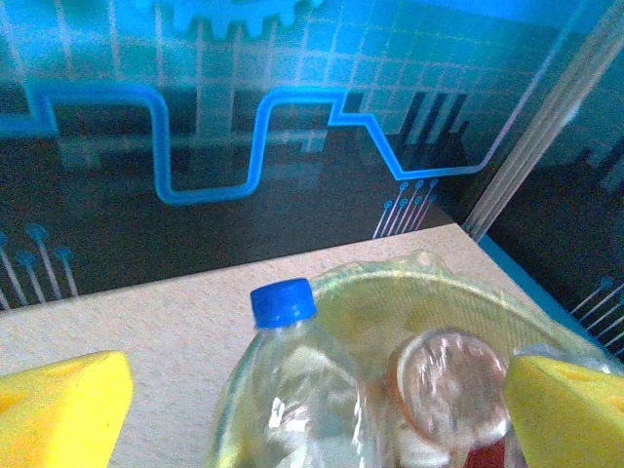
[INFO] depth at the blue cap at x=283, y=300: 17.4 cm
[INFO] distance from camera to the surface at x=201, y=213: 50.6 cm
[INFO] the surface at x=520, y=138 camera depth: 71.9 cm
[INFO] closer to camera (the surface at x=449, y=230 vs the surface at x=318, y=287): the surface at x=318, y=287
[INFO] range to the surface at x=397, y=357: 19.6 cm
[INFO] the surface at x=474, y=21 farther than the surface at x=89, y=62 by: 15.3 cm
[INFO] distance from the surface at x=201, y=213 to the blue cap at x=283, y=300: 36.3 cm
